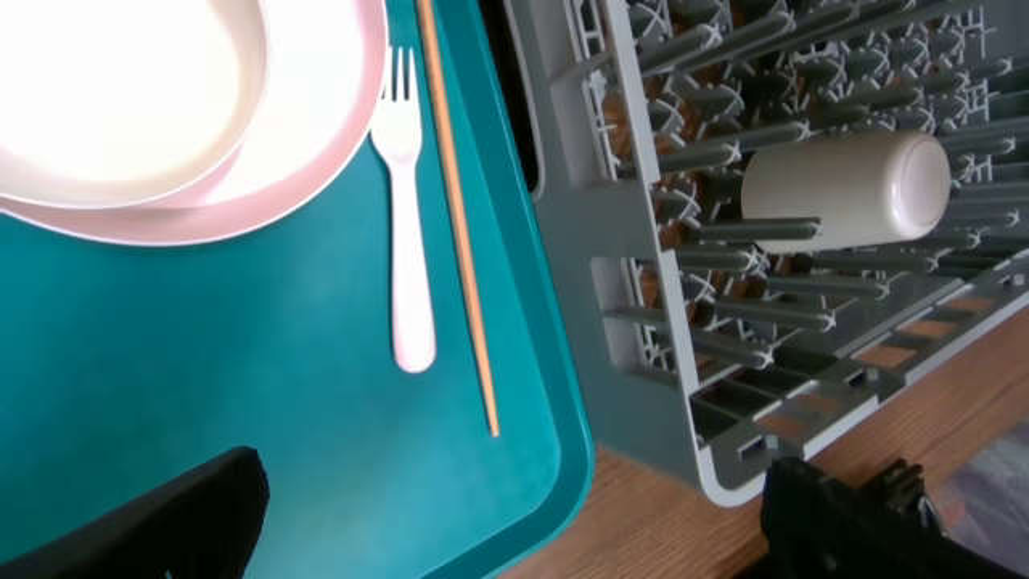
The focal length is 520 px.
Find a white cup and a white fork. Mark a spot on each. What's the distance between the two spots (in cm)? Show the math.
White cup: pixel (836, 182), depth ≈ 27.9 cm
White fork: pixel (409, 242), depth ≈ 26.3 cm
Gap in the image plane ≈ 22.9 cm
Depth gap = 27.9 − 26.3 = 1.6 cm
Total distance = √(gap in the image plane² + depth gap²) = √(22.9² + 1.6²) = 23.0 cm
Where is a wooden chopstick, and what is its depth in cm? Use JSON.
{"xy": [459, 242], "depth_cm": 28.1}
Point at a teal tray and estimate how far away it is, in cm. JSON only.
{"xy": [241, 386], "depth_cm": 24.3}
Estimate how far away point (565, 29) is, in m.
0.232
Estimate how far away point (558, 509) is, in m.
0.320
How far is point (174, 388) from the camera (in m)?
0.231
